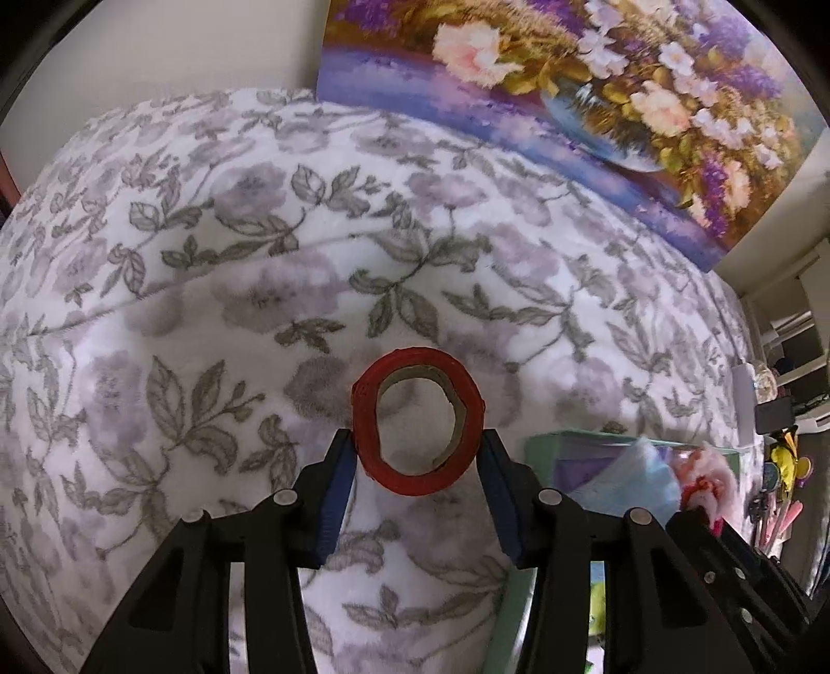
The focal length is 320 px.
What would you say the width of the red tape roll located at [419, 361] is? Close to 2.0 inches.
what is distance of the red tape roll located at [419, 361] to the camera 5.0 inches.
